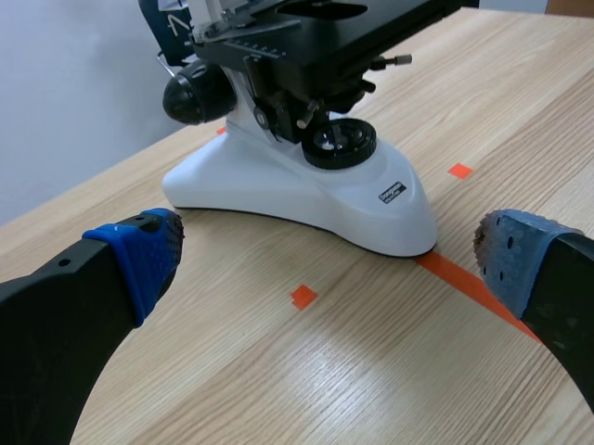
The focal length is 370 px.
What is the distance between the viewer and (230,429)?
24.7 centimetres

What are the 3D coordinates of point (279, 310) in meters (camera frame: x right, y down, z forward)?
(-0.017, 0.068, 0.307)

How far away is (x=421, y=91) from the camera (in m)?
0.511

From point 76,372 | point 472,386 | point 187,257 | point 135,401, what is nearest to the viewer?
point 76,372

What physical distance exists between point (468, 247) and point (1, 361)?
31.8cm

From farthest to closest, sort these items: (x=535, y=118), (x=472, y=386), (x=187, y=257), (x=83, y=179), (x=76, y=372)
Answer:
(x=83, y=179) > (x=535, y=118) > (x=187, y=257) > (x=472, y=386) > (x=76, y=372)

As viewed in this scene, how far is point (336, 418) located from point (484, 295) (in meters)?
0.144

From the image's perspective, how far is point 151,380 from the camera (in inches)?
11.21

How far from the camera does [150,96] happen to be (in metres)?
1.368

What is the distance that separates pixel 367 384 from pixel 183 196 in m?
0.270

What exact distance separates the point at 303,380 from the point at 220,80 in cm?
26.7

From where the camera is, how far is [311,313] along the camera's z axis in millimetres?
298

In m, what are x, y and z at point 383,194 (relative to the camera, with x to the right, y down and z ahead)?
(0.068, -0.028, 0.296)

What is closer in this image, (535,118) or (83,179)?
(535,118)

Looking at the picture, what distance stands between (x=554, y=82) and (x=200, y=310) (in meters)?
0.505

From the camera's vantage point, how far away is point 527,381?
231mm

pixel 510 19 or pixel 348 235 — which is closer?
pixel 348 235

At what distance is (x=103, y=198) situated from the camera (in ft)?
1.586

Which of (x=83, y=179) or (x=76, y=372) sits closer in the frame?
(x=76, y=372)

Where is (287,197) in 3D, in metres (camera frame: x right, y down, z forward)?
(-0.012, -0.029, 0.334)

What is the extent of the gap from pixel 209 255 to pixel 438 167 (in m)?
0.259

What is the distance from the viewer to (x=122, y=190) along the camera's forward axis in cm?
48.9

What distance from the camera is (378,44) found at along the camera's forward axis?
21.2 centimetres
